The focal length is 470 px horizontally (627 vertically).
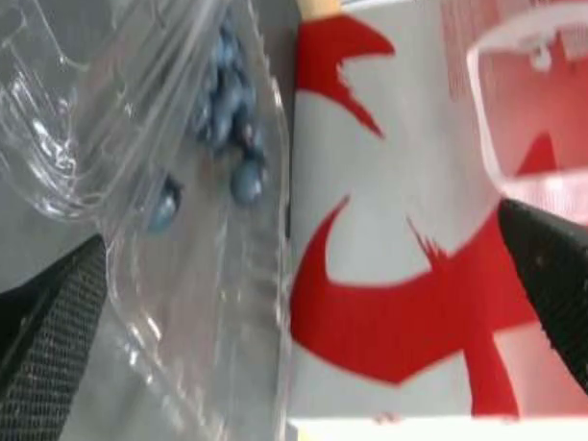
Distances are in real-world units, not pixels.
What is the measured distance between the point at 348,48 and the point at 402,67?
0.183 ft

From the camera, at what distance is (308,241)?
37.9 cm

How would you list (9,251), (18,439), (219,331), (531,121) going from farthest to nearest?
(531,121)
(219,331)
(9,251)
(18,439)

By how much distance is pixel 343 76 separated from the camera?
0.42m

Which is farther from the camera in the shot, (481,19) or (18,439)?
(481,19)

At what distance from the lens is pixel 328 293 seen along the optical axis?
1.178 ft

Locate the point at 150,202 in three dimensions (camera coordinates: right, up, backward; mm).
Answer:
(-62, 6, -196)

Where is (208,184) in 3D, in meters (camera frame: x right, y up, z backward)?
(-0.047, 0.014, -0.250)

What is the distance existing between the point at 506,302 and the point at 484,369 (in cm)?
3.6

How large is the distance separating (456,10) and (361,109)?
0.11 m

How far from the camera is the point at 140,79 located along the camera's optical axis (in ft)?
0.64

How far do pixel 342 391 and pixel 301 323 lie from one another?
0.05 meters

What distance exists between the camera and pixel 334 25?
0.45 m

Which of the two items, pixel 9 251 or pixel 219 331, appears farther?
pixel 219 331

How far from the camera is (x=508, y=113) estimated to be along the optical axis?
1.135ft

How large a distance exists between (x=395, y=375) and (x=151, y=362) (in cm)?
19.0

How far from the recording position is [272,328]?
1.083 feet

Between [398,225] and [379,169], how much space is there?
3.9cm

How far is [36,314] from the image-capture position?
3.36 inches

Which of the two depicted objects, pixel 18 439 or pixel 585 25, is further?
pixel 585 25

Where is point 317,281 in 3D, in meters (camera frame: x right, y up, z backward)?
(0.017, -0.035, -0.365)

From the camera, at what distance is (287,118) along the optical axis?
40.5 centimetres

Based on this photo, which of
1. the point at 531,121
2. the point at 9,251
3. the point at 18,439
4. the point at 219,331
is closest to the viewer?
the point at 18,439
